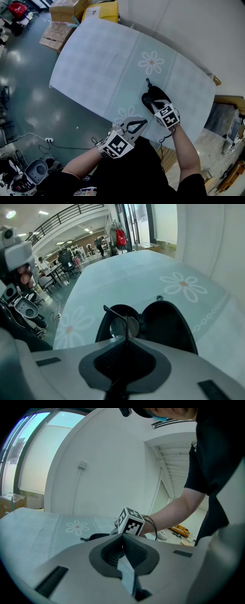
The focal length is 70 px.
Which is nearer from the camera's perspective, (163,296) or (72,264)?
(163,296)

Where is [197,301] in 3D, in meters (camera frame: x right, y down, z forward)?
(0.188, -0.001, 0.137)

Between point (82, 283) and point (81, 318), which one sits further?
point (82, 283)

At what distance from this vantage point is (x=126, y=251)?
8.772ft

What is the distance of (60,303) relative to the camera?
1781 mm

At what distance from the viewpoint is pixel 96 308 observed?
0.706 ft

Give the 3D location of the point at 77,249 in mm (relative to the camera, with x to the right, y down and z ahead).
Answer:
(-3060, -3472, 3977)

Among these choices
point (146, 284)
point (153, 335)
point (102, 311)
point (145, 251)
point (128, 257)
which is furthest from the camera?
point (145, 251)

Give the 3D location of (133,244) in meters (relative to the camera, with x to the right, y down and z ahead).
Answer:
(0.341, -2.080, 2.264)

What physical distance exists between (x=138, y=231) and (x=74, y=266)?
247.4 cm

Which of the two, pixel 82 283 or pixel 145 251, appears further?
pixel 145 251

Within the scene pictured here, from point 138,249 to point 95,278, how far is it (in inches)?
43.36

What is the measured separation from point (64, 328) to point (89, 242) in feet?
18.904

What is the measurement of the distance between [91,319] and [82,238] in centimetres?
592.2

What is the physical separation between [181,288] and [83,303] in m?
0.322

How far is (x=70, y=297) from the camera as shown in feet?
1.002

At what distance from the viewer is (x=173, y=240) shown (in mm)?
814

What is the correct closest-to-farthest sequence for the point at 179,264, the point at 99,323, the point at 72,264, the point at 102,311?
the point at 99,323 → the point at 102,311 → the point at 179,264 → the point at 72,264

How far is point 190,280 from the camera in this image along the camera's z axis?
0.190 m

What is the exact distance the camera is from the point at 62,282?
2.776 m

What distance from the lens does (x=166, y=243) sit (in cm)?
103.7

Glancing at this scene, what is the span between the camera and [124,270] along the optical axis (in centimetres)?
34.7

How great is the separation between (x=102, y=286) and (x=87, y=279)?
0.540 feet
